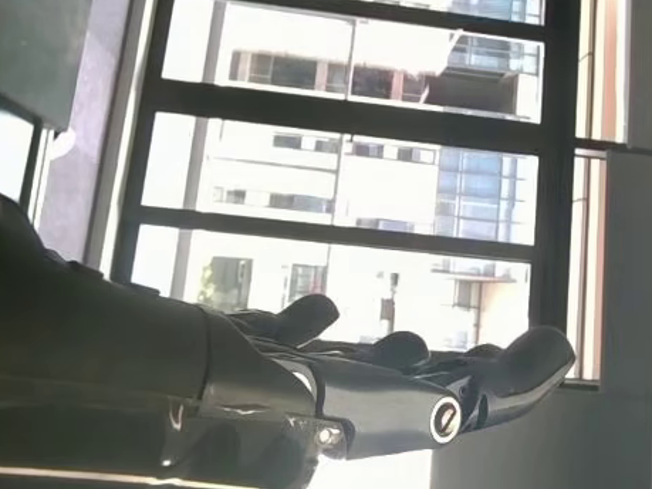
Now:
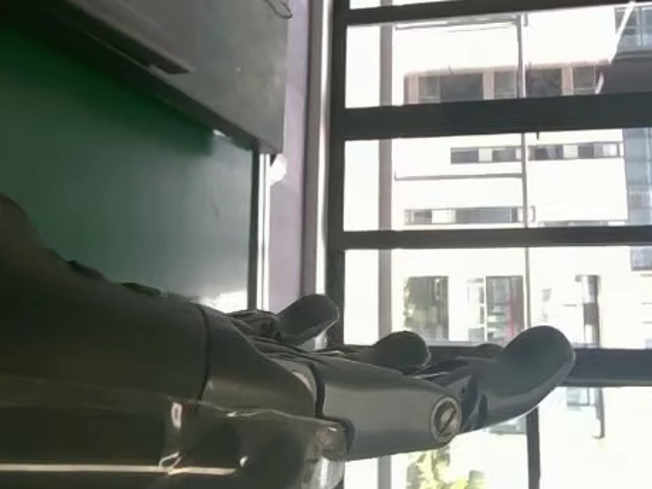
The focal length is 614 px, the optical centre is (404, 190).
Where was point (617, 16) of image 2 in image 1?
[449, 34]
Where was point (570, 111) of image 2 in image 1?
[386, 120]
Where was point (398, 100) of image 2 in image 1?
[223, 76]
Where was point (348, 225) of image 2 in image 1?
[147, 199]
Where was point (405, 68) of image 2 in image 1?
[235, 45]
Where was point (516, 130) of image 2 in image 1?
[334, 129]
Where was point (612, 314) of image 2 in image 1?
[405, 312]
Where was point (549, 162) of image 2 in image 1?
[369, 160]
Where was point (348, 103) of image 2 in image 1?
[166, 72]
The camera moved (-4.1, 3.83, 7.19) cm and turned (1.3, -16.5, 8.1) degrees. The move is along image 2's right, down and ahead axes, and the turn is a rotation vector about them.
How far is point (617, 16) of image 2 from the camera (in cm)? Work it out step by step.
Same point in image 1: (449, 34)
Lens distortion: small
Without the rotation = (449, 34) rotated by (-1.3, 16.5, -8.1) degrees = (611, 22)
Disparity in x = 611 - 617 = -6 px, too small to triangulate
Estimated depth ~ 280.7 cm
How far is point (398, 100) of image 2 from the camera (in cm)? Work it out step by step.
Same point in image 1: (223, 76)
Lens distortion: small
Without the rotation = (223, 76) rotated by (-1.3, 16.5, -8.1) degrees = (392, 108)
Disparity in y = 108 - 100 = 8 px, too small to triangulate
Estimated depth ~ 299.3 cm
